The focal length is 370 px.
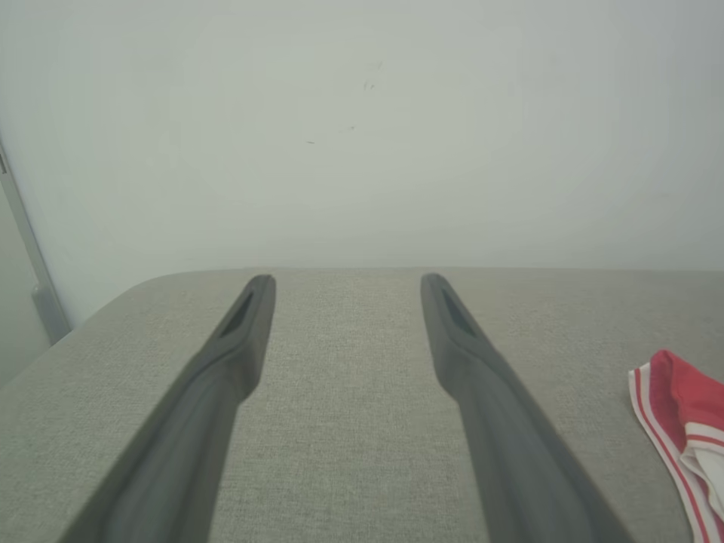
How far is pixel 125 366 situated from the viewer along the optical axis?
0.353 m

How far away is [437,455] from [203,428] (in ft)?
0.740

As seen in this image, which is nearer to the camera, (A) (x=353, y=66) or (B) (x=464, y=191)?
(A) (x=353, y=66)

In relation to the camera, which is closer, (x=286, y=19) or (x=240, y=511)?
(x=240, y=511)

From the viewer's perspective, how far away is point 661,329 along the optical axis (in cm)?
37.2

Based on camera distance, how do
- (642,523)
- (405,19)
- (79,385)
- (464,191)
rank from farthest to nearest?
1. (464,191)
2. (405,19)
3. (79,385)
4. (642,523)

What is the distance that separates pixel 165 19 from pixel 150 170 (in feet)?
0.850

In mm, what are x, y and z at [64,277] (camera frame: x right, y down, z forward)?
(-665, 15, 811)

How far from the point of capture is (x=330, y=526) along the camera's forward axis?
21.9cm

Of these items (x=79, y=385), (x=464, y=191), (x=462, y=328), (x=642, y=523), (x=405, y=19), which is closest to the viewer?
(x=462, y=328)

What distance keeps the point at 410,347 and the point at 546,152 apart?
493 mm

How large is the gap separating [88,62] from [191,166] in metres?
0.235

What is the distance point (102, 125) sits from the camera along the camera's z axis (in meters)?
0.652

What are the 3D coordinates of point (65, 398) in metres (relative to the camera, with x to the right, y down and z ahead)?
(-0.260, 0.112, 0.319)

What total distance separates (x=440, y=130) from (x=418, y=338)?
418 mm

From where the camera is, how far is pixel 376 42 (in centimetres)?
57.9

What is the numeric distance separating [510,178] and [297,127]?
0.393 metres

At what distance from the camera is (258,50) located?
58.9 cm

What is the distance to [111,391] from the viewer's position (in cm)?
32.3

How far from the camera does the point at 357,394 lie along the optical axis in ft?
0.992

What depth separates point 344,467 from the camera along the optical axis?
0.816ft

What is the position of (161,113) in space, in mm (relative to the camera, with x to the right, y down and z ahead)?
(-355, -280, 639)

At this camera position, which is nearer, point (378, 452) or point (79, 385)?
point (378, 452)
